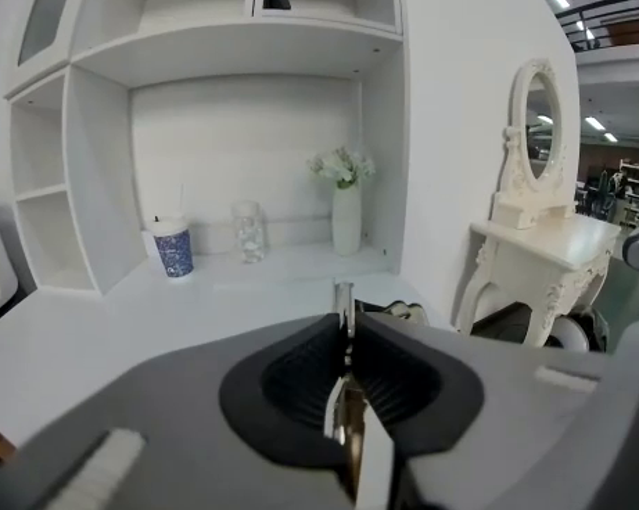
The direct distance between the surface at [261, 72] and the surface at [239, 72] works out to 60 mm.
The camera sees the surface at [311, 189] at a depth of 596 mm.
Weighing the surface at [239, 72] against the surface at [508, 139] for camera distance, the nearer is the surface at [239, 72].
